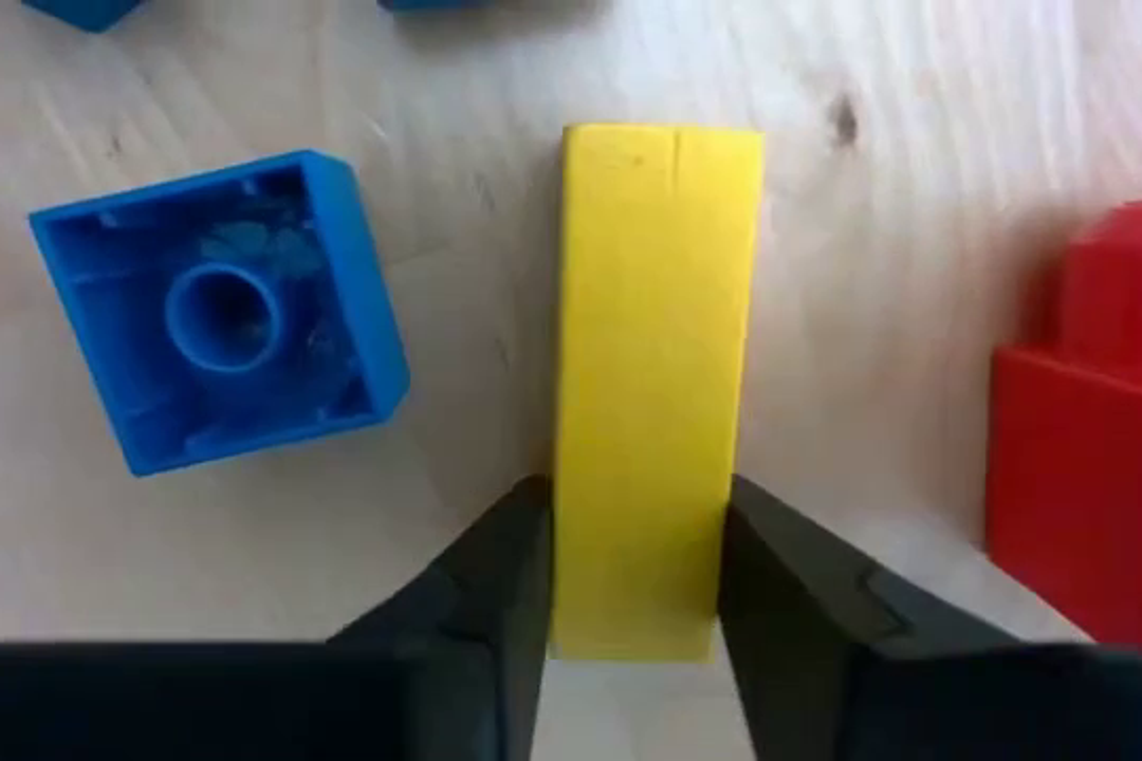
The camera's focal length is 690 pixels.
The vector from the red brick located at (1136, 423) to the blue brick located at (223, 307) has a length of 110 millimetres.
The maximum extent of the yellow bar located at (658, 318) is roughly 72 millimetres.
The physical width of the yellow bar located at (658, 318) comes out to 24 millimetres.
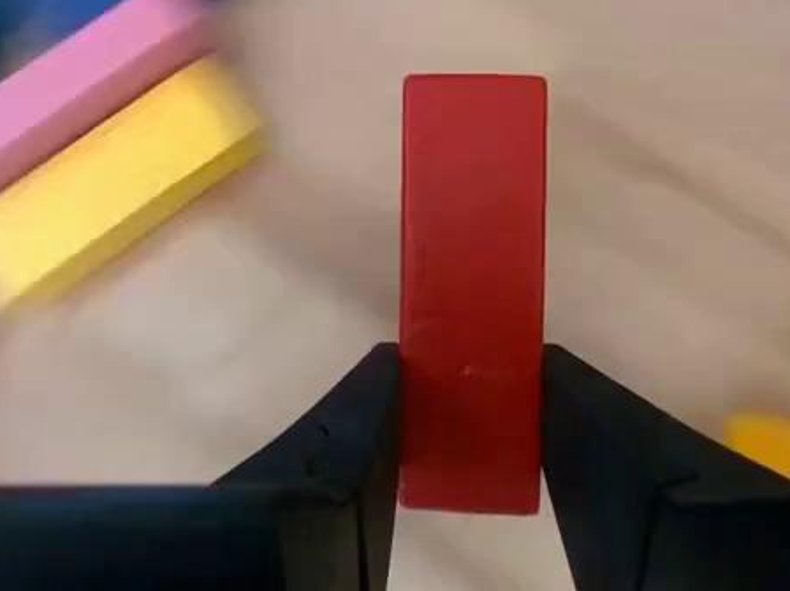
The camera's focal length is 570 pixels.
The maximum extent of the long red bar located at (474, 275) is roughly 70 millimetres.
The physical width of the long red bar located at (474, 275) comes out to 23 millimetres.
